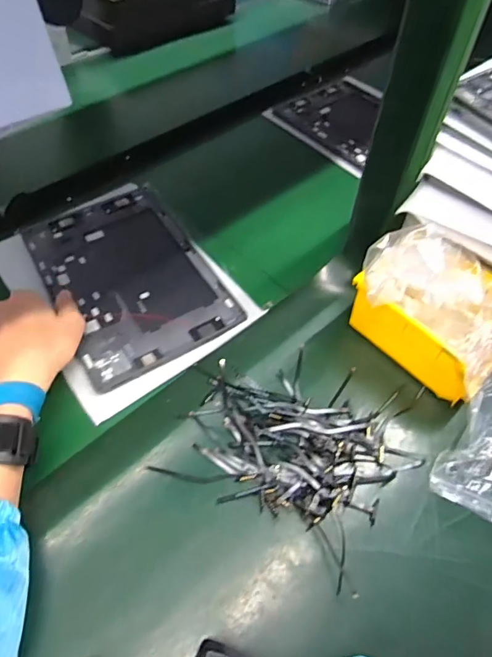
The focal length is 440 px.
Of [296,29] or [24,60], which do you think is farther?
[296,29]

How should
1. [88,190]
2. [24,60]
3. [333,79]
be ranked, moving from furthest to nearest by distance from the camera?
[333,79]
[88,190]
[24,60]

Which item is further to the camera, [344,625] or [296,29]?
[296,29]

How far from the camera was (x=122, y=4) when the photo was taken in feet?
2.554

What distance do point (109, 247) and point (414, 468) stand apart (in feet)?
1.319

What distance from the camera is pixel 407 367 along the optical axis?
0.426 metres

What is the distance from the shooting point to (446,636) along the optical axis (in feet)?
1.028

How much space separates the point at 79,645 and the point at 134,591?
4.6 cm

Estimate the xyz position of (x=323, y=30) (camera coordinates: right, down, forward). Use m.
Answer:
(0.176, -0.677, 1.008)

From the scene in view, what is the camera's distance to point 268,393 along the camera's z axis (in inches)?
16.13

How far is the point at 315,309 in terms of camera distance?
18.27 inches

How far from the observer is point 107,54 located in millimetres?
833

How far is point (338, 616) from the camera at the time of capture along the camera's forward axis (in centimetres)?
31.6

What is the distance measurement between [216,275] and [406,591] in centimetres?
34.1

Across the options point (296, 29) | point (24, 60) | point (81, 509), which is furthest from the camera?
point (296, 29)

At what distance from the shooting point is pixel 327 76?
773 mm

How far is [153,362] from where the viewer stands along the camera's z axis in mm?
433

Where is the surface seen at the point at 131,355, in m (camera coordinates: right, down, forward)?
(-0.113, 0.026, 0.437)

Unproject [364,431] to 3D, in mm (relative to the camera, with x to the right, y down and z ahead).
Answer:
(105, 91, 392)

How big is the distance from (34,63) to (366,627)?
1.885 ft

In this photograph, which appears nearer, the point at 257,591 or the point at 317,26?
the point at 257,591

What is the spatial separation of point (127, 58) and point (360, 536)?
90.9 cm

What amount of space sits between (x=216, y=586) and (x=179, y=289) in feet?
0.936
